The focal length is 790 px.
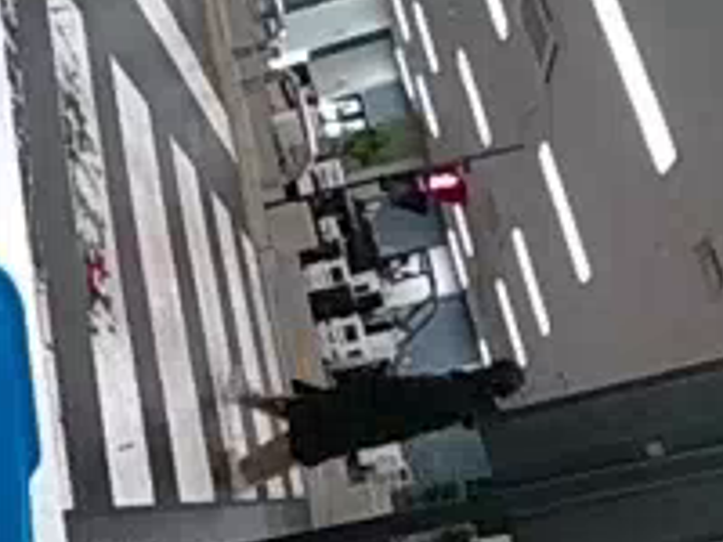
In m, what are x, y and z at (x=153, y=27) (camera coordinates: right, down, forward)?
(-1.379, -1.618, 5.065)

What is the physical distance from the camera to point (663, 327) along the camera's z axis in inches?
210.54

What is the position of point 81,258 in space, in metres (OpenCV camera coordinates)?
(-1.046, -0.049, 2.807)

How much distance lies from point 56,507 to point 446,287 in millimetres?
9651

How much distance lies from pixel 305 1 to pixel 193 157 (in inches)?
143.26

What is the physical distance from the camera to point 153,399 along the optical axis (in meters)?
3.21

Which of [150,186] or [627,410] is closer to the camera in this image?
[627,410]

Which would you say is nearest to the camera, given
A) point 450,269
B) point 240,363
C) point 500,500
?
point 500,500

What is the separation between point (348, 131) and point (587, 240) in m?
3.10

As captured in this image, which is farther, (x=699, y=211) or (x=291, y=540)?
(x=699, y=211)

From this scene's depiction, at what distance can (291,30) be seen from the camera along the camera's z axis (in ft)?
27.55

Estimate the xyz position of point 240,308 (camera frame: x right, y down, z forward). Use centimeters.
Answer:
(-88.2, 27.2, 557.0)

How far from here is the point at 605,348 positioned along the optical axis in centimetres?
672.4

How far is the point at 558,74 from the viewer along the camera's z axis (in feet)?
20.40

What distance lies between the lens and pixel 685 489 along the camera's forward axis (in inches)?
64.73

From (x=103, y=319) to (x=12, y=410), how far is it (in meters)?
2.55

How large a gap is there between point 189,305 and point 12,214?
3.62 meters

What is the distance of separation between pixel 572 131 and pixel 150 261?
148.35 inches

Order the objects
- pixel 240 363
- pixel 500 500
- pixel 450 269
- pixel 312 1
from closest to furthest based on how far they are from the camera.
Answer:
1. pixel 500 500
2. pixel 240 363
3. pixel 312 1
4. pixel 450 269

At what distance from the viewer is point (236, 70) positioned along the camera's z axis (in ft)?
25.32

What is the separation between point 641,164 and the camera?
5082 mm

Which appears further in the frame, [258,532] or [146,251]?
[258,532]

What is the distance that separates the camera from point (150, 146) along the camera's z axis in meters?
4.21
